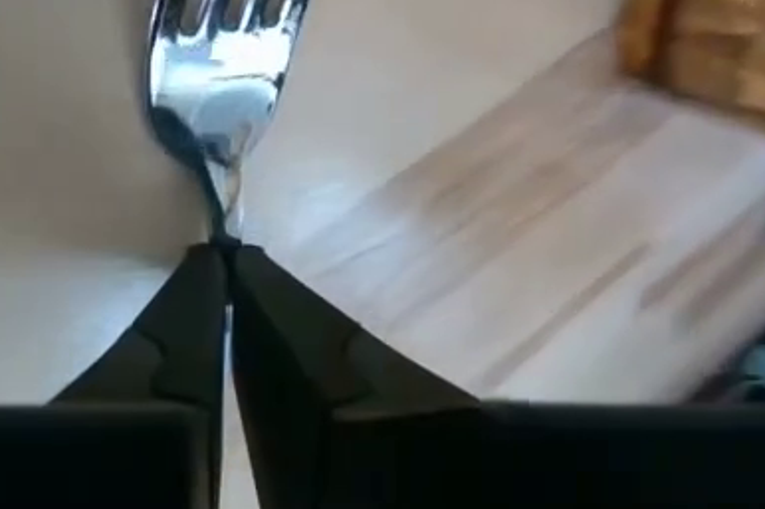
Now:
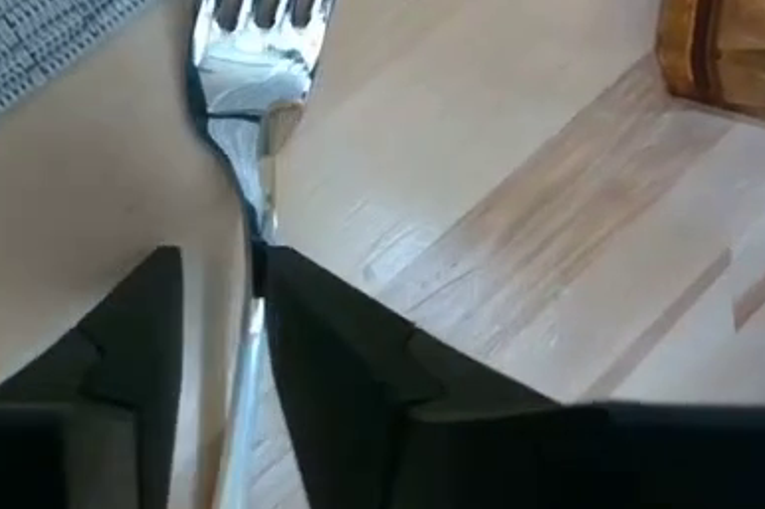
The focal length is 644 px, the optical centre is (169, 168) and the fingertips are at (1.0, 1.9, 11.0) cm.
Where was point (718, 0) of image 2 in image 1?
out of view
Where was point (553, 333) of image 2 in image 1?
[467, 309]
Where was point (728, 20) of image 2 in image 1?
out of view
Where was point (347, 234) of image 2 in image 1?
[267, 186]
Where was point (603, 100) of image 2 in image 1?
[553, 71]
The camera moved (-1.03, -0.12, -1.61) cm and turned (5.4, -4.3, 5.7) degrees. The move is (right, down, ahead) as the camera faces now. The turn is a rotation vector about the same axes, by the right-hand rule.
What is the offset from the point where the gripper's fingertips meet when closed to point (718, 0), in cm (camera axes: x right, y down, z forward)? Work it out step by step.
Match in image 1: out of view, so can't triangulate
Depth ~ 15.3 cm
Right of the camera ~ 13.3 cm
Down from the camera ~ -4.0 cm
Offset = (right, down, depth) - fingertips = (13.3, -4.0, 15.3) - (1.0, 1.9, 11.0) = (12.3, -5.9, 4.3) cm
Between the fingers? no
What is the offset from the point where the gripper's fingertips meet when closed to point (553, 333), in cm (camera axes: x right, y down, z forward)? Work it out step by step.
Match in image 1: (467, 309)
Lens distortion: small, but the point shifts too little to triangulate reliably
Depth ~ 18.0 cm
Right of the camera ~ 10.9 cm
Down from the camera ~ 4.7 cm
Offset = (right, down, depth) - fingertips = (10.9, 4.7, 18.0) - (1.0, 1.9, 11.0) = (9.9, 2.8, 7.0) cm
Between the fingers? no
